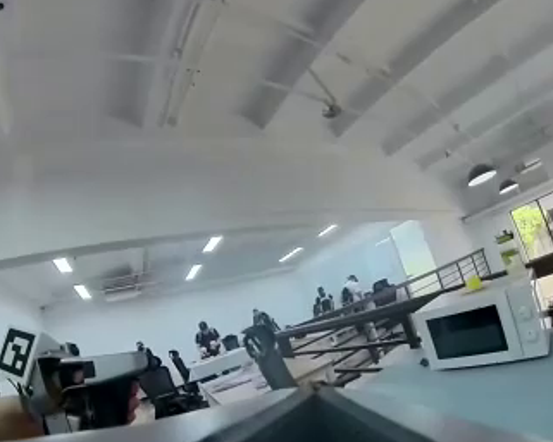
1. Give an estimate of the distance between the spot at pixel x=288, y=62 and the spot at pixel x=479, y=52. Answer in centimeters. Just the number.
290.3
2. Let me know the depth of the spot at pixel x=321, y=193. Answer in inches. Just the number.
141.7
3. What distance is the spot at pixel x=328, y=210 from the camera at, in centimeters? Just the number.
353.0
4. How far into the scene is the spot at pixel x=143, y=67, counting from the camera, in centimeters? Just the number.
216.9
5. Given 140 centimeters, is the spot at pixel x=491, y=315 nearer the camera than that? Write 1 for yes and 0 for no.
1
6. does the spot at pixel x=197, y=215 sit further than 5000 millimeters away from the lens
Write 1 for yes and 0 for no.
0
